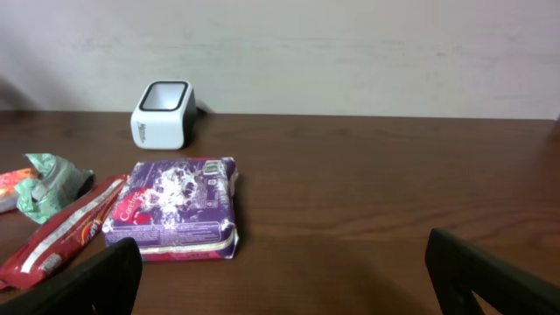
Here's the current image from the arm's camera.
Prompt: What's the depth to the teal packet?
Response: 32.2 centimetres

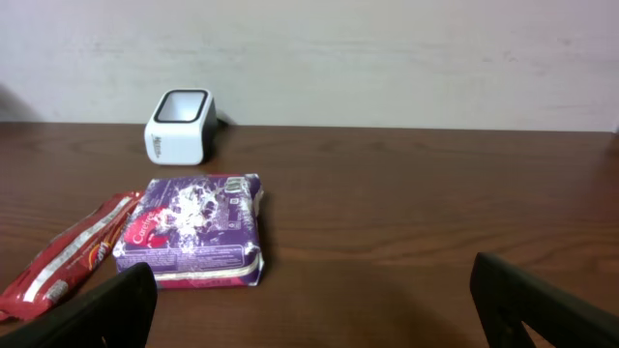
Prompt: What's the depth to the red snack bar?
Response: 30.3 centimetres

